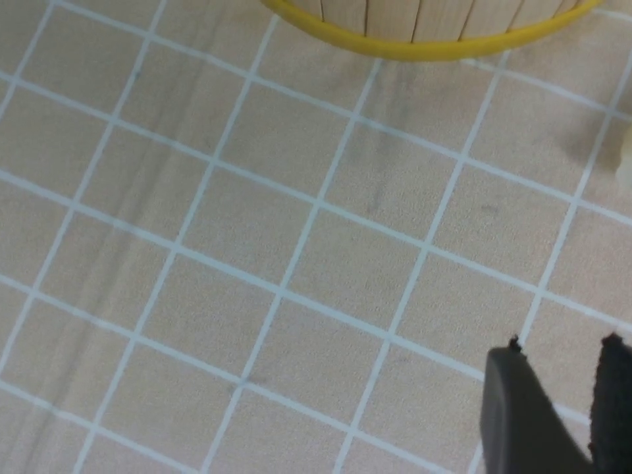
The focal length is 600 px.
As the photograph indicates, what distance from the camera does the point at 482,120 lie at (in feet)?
0.838

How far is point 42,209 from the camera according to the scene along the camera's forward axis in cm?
26.5

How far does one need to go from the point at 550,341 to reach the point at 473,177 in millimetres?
74

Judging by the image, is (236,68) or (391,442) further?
(236,68)

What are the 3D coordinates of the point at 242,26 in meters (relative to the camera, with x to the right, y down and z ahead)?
(-0.033, -0.095, 0.271)

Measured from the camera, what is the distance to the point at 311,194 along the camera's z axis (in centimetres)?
25.7

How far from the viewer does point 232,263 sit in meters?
0.255

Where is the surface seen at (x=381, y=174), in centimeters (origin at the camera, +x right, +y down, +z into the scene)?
(2.8, -2.7, 25.6)

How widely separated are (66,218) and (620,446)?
0.768 feet

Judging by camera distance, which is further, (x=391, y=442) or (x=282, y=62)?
(x=282, y=62)

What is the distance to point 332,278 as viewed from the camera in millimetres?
250

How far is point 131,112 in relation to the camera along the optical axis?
26.9 cm

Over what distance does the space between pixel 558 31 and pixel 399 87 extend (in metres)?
0.072

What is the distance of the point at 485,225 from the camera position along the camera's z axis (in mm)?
249

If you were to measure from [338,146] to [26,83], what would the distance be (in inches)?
5.71

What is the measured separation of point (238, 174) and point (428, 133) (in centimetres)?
8.4

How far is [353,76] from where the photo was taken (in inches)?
10.36

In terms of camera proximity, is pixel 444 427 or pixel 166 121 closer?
pixel 444 427

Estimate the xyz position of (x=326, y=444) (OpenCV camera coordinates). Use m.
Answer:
(0.004, 0.084, 0.241)

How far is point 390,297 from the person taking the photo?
0.247m

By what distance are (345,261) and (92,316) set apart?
0.110 metres
